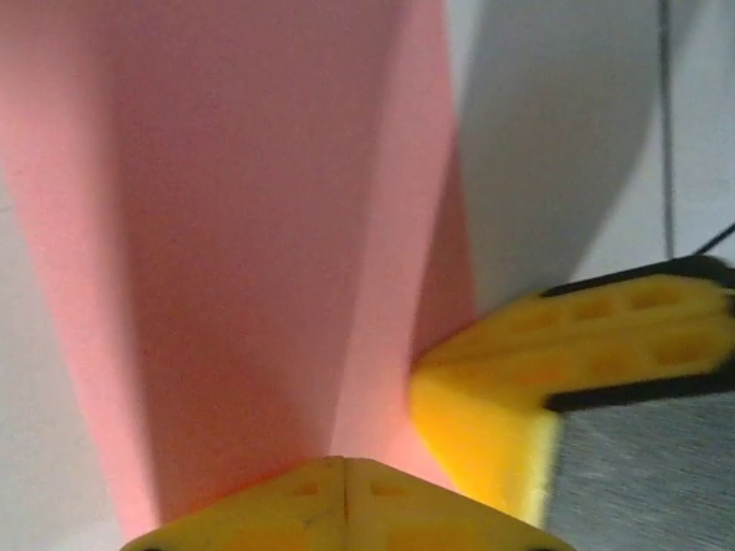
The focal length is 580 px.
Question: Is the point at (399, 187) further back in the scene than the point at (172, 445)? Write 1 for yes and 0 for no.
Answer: 1

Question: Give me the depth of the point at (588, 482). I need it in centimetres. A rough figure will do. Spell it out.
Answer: ten centimetres

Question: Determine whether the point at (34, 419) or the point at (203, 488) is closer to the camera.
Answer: the point at (34, 419)

